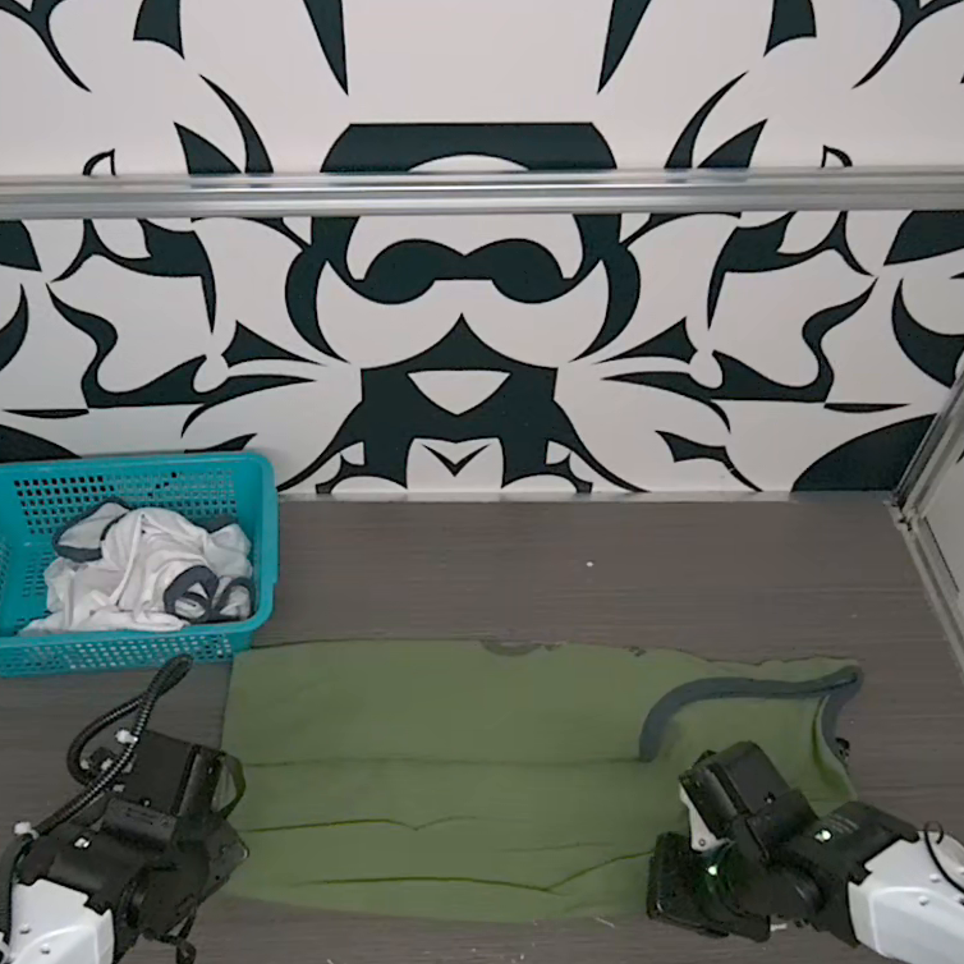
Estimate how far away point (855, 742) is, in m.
1.014
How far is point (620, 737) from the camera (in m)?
1.008
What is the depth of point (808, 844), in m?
0.621
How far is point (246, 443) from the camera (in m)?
1.214
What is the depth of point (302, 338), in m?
1.111
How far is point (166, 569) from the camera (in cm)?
95.7
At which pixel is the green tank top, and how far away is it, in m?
(416, 780), 0.962 m
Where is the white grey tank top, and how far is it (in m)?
(114, 567), 1.035 m
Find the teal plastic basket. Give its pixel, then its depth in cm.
(73, 568), 107.7 cm
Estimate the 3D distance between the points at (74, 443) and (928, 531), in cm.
110.6
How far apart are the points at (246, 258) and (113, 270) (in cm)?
14.4
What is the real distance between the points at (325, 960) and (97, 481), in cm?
69.8
